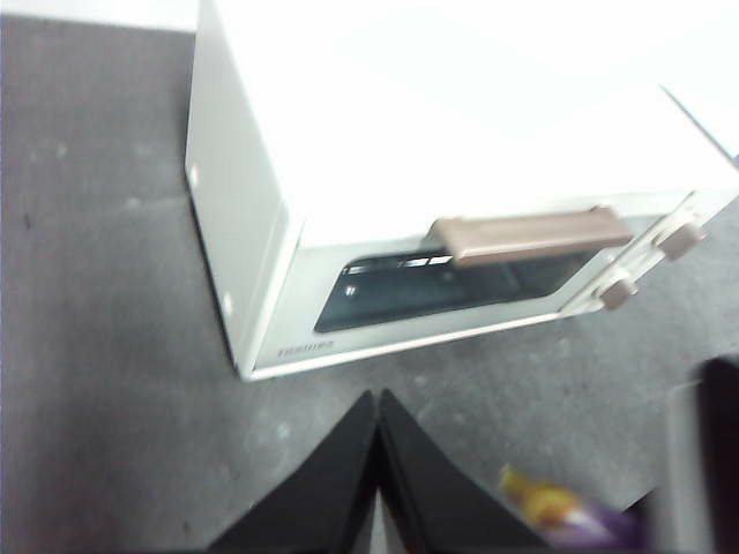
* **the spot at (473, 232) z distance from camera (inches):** 10.9
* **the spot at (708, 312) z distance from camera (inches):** 25.0
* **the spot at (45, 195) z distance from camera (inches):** 17.0
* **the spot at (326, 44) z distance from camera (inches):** 12.3
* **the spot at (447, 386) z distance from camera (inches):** 17.7
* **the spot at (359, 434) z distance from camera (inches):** 3.9
